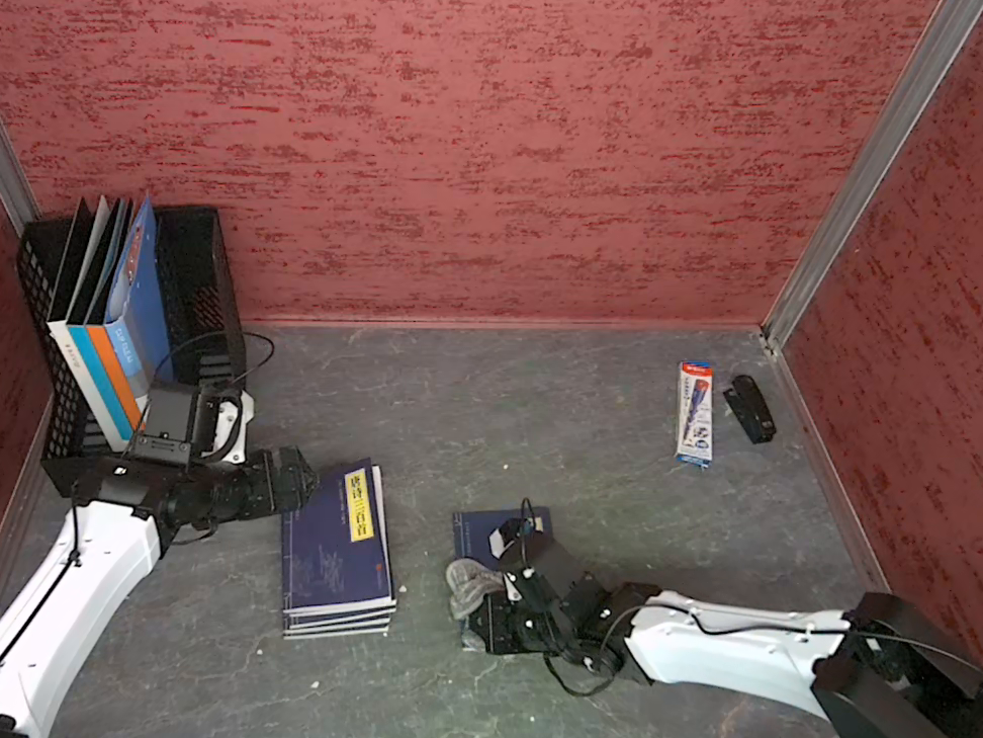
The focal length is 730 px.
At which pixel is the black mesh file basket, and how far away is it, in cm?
(209, 325), 115.8 cm
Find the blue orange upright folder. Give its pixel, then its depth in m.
(140, 316), 0.836 m
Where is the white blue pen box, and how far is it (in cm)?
(694, 377), 115.5 cm
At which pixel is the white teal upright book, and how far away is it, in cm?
(70, 325), 80.5 cm
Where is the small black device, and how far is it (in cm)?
(743, 398), 109.7 cm
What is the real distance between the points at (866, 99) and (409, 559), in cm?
85.0
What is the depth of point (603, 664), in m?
0.646
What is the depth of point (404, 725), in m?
0.838
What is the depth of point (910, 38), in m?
0.903
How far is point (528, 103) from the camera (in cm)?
95.0
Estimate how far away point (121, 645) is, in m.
0.893
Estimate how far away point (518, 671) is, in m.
0.878
